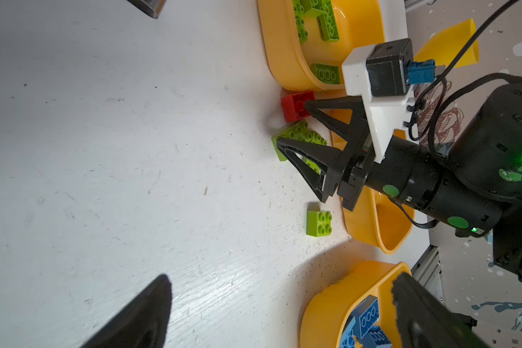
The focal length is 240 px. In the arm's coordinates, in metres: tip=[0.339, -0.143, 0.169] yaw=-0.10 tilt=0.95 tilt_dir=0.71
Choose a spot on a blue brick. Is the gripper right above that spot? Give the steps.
Blue brick: pixel (376, 344)
Spot straight below the gripper: (152, 234)
Gap right in the picture ≈ 0.335 m
Gap up in the picture ≈ -0.194 m
Picture right, in the arm's axes = (cos(yaw), sin(yaw)) = (cos(-0.10), sin(-0.10)) = (0.995, -0.100)
Picture up, in the arm's axes = (-sin(yaw), cos(yaw)) = (0.100, 0.995)
Move = gap right × picture right + gap up × picture up = 0.335 × (0.995, -0.100) + (-0.194) × (0.100, 0.995) = (0.314, -0.227) m
Target = tip + move = (0.339, -0.143) + (0.314, -0.227) = (0.653, -0.370) m
Distance to move = √(0.314² + (-0.227)²) = 0.387 m
Lined up (within 0.02 m)? 0.387 ≥ 0.02, so no
